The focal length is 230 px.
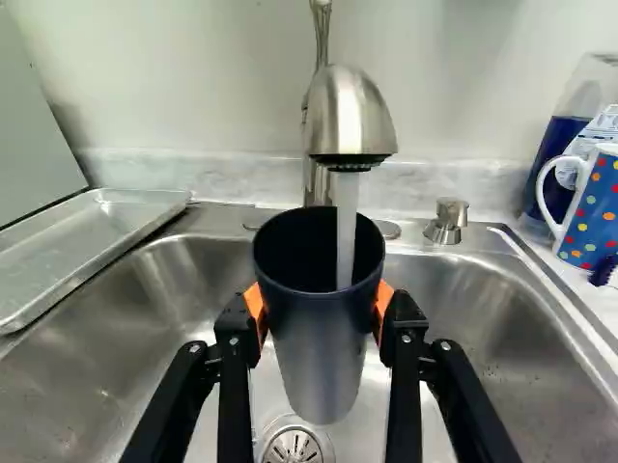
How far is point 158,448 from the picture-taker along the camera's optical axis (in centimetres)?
8.0

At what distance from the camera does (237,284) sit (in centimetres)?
40.0

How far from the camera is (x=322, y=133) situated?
117 mm

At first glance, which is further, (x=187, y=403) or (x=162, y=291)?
(x=162, y=291)

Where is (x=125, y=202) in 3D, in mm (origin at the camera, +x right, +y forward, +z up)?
(-390, 460, 83)

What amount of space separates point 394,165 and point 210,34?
13.91 inches

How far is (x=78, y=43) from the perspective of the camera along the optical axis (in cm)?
37.3

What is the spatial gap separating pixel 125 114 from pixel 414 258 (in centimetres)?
58.4

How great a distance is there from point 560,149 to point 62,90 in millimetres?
840

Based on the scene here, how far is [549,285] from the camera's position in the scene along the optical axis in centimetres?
26.9

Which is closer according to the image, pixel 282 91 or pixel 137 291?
pixel 137 291

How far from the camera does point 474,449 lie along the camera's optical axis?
0.082 m

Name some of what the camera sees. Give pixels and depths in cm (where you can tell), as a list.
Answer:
- shallow metal tray (92,236): 36.3 cm
- drain (295,446): 32.3 cm
- dotted blue mug (588,218)
- soap pump (448,220): 33.3 cm

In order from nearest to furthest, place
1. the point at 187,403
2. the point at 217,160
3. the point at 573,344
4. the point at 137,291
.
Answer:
the point at 187,403, the point at 573,344, the point at 137,291, the point at 217,160

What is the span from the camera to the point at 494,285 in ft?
0.980

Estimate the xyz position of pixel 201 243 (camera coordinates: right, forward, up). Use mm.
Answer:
(-192, 375, -1)

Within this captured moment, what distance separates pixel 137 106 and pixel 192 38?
169 millimetres

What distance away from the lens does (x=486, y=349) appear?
1.035ft
